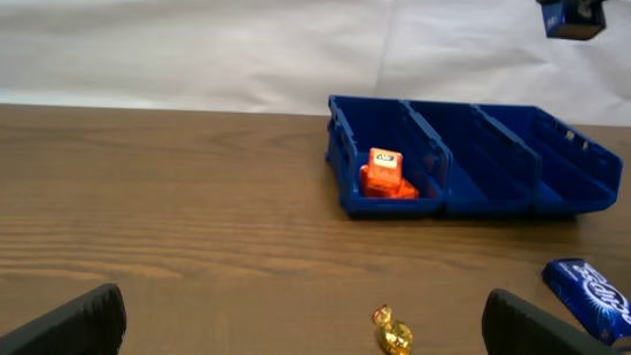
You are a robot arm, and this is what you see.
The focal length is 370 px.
The point at (473,62) — depth?
1: 60.9 cm 2: 133.1 cm
1
The point at (10,172) — depth?
1: 77.6 cm 2: 39.8 cm 3: 20.4 cm
2
The point at (591,22) — depth?
1: 29.4 cm 2: 8.0 cm 3: 19.1 cm 4: 12.4 cm
1
The point at (373,233) — depth?
1: 38.4 cm 2: 81.4 cm
1
The point at (147,236) — depth?
1: 17.1 cm 2: 34.2 cm
2
The point at (563,91) — depth?
1: 66.3 cm 2: 104.9 cm 3: 165.8 cm 4: 42.0 cm
1
